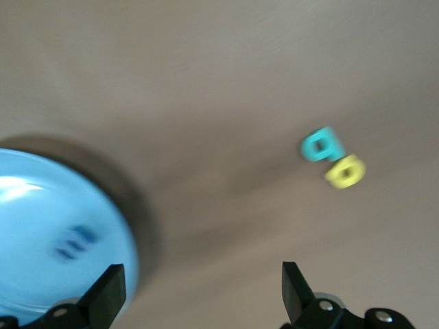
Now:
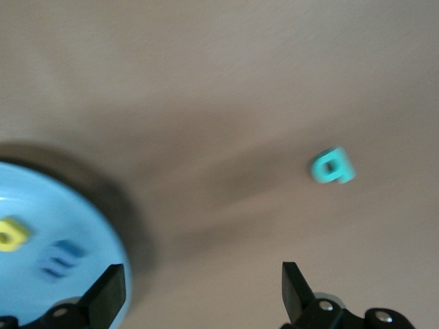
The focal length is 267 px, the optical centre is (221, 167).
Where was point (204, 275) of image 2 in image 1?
[206, 257]
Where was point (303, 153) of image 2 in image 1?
[293, 134]
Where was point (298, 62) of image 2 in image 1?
[282, 47]
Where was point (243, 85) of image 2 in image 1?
[232, 72]
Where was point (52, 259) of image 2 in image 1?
[67, 241]
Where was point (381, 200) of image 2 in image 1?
[374, 178]
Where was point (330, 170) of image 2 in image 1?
[319, 148]
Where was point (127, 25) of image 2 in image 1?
[124, 23]
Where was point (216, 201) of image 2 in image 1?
[213, 184]
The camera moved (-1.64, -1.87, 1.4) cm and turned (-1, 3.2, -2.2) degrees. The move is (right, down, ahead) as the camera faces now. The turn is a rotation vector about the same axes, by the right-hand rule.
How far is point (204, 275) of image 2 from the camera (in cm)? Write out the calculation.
In image 1: (206, 257)
Lens distortion: small
With the camera's turn undone = (206, 257) rotated by (1, -3.2, 2.2) degrees = (188, 251)
Disparity in y = 251 - 275 = -24 px
Pixels from centre = 251 - 167 = 84 px
Depth = (focal length * move down - pixels from centre * move ahead) / disparity = (267 * (-1.87) - 84 * 1.4) / (-24) = (-499.29 - 117.6) / (-24) = -616.89 / (-24) = 25.7 cm
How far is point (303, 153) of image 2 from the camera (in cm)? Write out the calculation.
In image 1: (293, 134)
Lens distortion: small
With the camera's turn undone = (293, 134) rotated by (1, -3.2, 2.2) degrees = (279, 132)
Disparity in x = 279 - 303 = -24 px
Pixels from centre = 279 - 221 = 58 px
Depth = (focal length * move right - pixels from centre * move ahead) / disparity = (267 * (-1.64) - 58 * 1.4) / (-24) = (-437.88 - 81.2) / (-24) = -519.08 / (-24) = 21.6 cm
